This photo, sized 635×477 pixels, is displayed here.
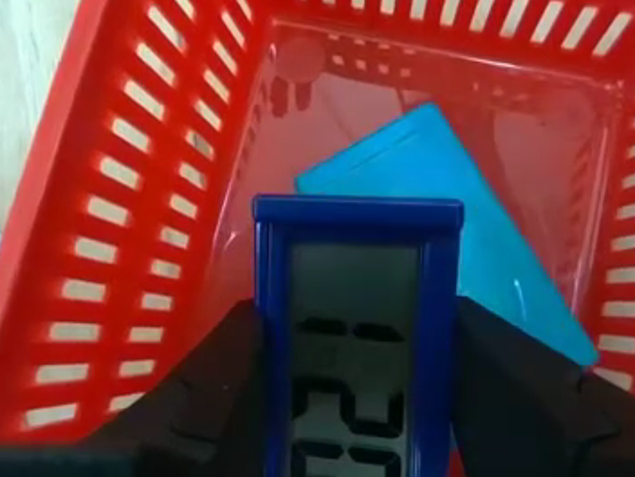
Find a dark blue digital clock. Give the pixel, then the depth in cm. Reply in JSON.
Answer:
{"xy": [356, 362], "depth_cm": 9.3}

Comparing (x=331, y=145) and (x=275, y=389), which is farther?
(x=331, y=145)

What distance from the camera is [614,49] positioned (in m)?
0.125

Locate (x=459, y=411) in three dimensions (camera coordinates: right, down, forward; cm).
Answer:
(2.2, 2.7, 9.2)

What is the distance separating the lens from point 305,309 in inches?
3.65

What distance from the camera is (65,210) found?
8.6 cm

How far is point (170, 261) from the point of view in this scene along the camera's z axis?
0.120 m

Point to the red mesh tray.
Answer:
(152,159)

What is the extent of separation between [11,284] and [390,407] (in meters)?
0.058

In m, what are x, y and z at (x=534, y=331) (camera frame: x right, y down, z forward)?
(0.041, 0.017, 0.111)

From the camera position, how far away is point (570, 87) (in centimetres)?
13.4

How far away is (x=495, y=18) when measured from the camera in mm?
125

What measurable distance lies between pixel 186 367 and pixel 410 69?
92 mm

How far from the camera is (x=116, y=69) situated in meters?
0.090

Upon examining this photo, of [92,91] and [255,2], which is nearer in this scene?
[92,91]

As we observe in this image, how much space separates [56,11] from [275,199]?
0.324 ft

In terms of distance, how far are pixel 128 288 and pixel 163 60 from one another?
0.042 meters

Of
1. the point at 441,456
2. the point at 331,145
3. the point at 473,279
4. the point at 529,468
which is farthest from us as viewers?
the point at 331,145

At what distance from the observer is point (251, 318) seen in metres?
0.094
